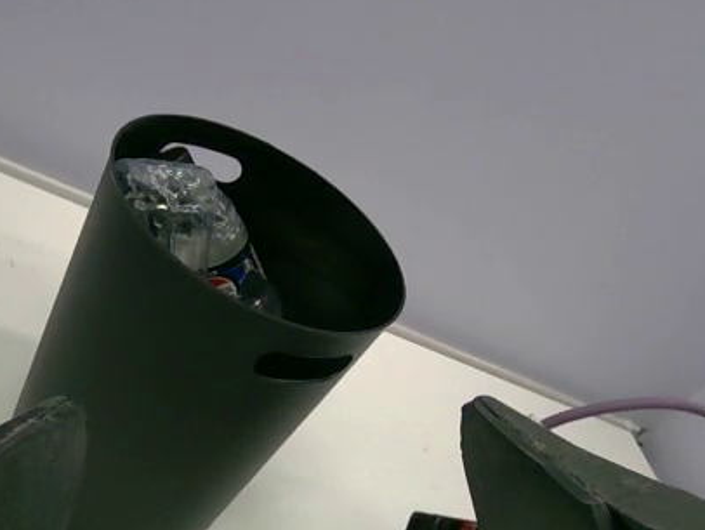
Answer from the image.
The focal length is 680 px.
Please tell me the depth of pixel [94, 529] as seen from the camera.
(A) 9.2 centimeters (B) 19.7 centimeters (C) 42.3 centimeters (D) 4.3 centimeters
(C) 42.3 centimeters
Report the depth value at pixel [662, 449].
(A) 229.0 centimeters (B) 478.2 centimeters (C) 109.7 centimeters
(C) 109.7 centimeters
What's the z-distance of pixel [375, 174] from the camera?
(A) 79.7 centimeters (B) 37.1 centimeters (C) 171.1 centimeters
(A) 79.7 centimeters
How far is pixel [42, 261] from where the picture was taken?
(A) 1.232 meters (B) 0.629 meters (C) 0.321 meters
(B) 0.629 meters
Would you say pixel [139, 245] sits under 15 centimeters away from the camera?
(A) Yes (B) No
(B) No
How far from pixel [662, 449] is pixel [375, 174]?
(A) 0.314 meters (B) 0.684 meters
(B) 0.684 meters
